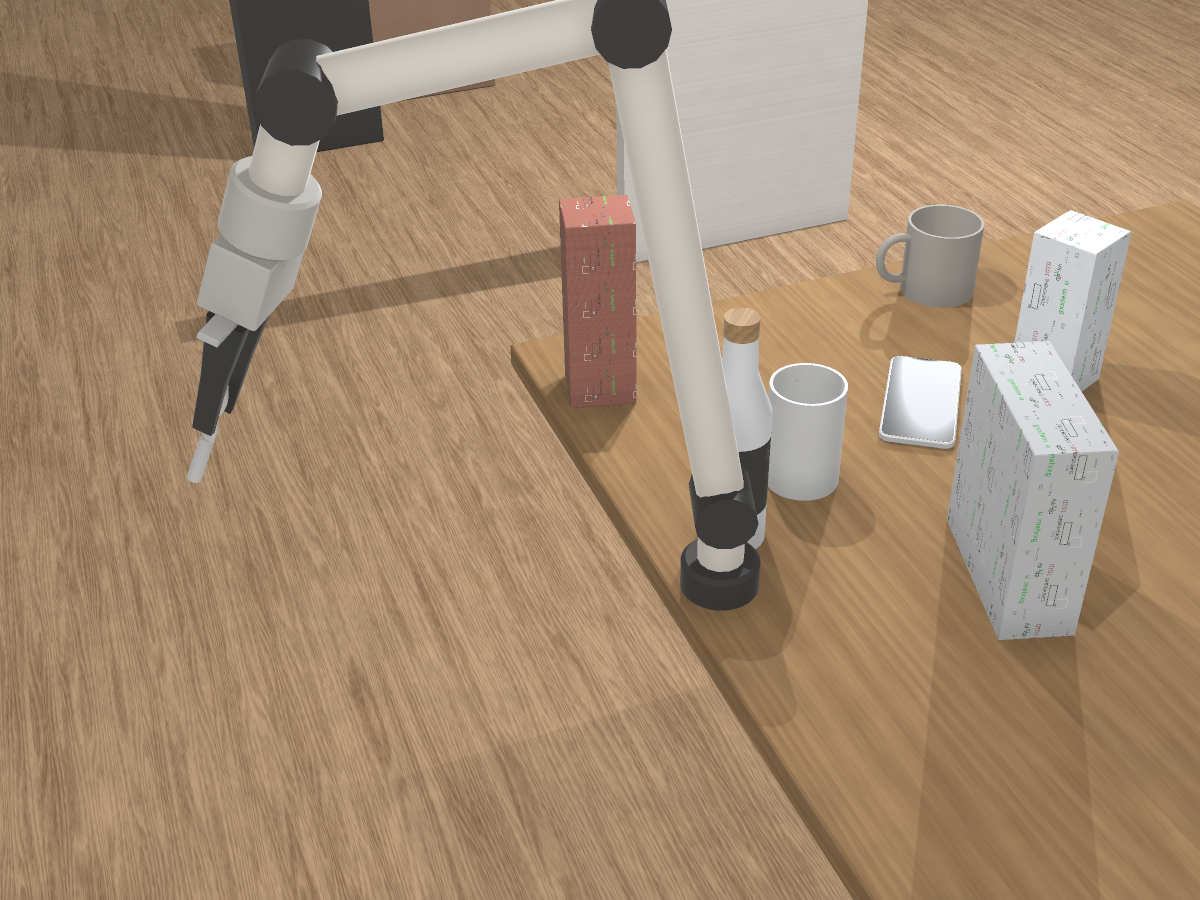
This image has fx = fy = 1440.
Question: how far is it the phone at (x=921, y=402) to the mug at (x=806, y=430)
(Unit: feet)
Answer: 0.7

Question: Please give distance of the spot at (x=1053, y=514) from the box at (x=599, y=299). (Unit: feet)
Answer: 1.7

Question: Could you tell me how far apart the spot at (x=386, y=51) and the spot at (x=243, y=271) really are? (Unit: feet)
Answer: 0.6

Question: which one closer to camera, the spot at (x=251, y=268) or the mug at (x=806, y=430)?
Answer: spot at (x=251, y=268)

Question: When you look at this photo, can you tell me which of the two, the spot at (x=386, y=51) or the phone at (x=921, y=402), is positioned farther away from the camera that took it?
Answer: phone at (x=921, y=402)

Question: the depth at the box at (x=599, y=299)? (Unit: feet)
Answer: 4.7

